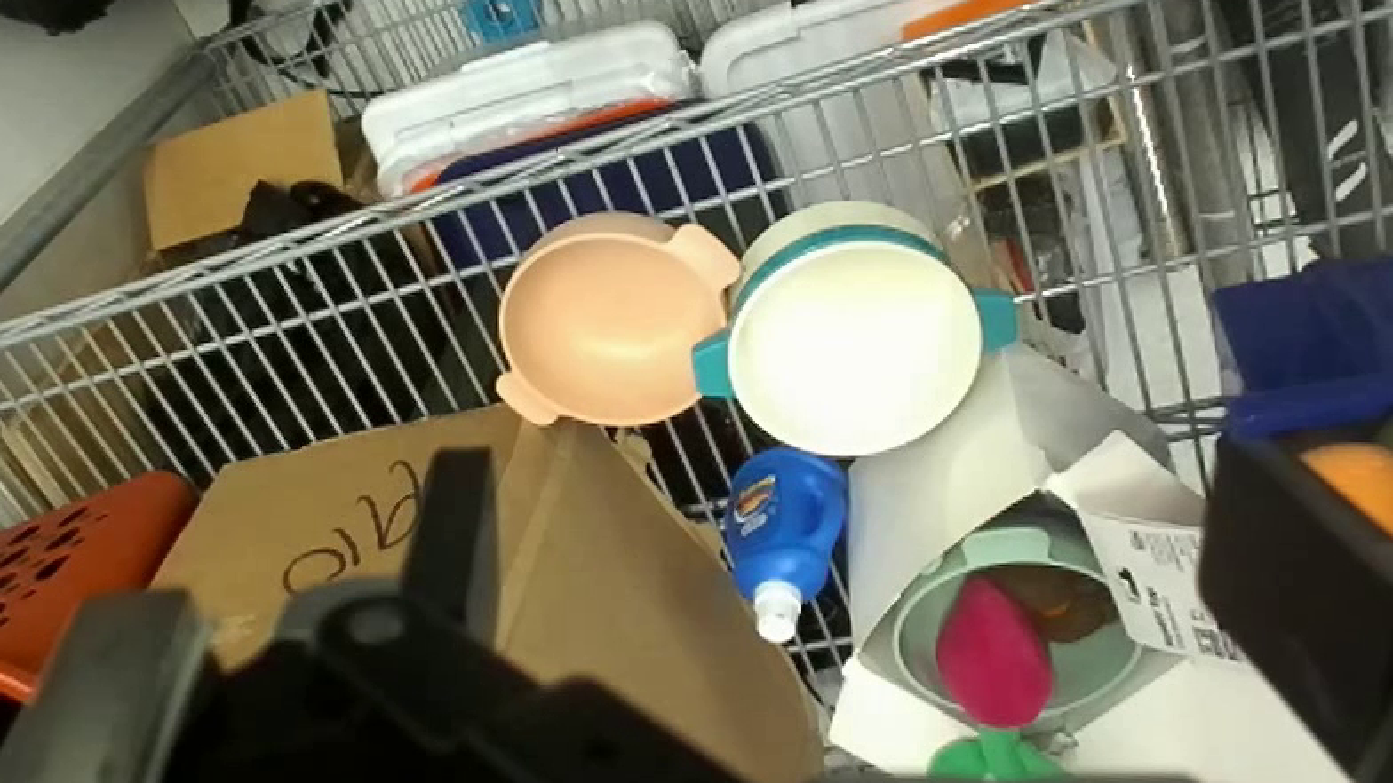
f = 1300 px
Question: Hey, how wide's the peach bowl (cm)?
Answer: 11.9 centimetres.

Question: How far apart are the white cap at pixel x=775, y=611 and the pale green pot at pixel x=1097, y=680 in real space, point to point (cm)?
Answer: 16.3 centimetres.

